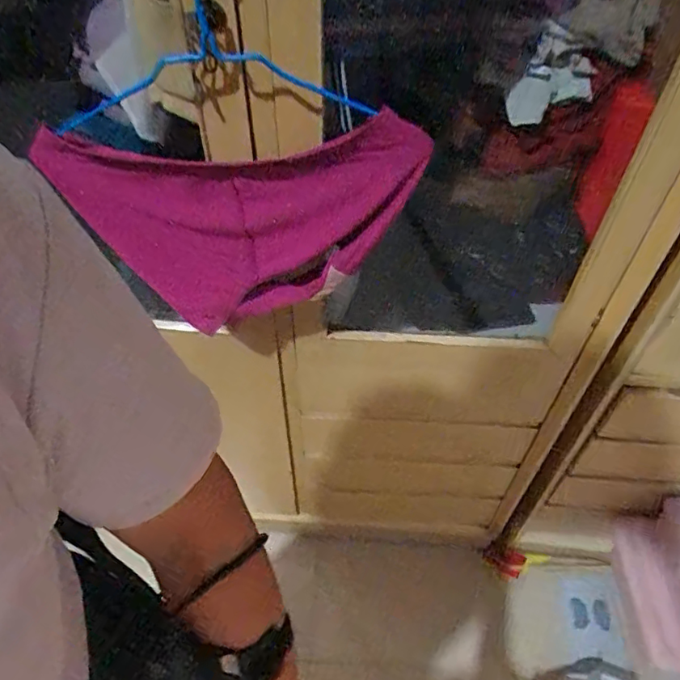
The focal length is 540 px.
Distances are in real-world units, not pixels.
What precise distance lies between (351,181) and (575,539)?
1059mm

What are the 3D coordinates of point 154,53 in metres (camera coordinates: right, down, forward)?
(-0.183, -0.282, 0.529)

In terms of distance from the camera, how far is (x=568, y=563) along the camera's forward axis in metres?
1.258

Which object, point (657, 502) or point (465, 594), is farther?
point (465, 594)

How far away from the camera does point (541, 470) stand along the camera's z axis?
1.034m

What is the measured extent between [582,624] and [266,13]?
1.346m

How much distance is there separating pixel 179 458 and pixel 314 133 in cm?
37.0

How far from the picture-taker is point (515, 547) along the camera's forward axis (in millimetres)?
1259

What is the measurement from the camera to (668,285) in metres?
0.718

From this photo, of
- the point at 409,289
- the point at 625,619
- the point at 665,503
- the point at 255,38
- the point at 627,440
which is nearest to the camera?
the point at 255,38

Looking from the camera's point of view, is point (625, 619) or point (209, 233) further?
point (625, 619)

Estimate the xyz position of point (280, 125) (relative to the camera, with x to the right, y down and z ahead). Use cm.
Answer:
(-6.0, -21.5, 53.9)

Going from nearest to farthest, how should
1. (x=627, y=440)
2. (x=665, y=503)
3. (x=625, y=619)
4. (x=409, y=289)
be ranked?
(x=409, y=289) < (x=627, y=440) < (x=665, y=503) < (x=625, y=619)

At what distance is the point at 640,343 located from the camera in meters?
0.766

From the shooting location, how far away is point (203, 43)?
1.558ft

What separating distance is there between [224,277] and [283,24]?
10.88 inches

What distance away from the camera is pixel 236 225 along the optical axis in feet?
1.963

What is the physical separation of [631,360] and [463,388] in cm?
24.5

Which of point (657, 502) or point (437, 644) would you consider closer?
point (657, 502)

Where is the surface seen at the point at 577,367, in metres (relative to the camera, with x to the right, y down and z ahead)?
(0.361, 0.042, 0.817)

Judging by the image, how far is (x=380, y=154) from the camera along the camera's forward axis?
52.4 cm

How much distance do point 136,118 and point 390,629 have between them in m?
1.188

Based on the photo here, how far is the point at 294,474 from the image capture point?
109.4 cm
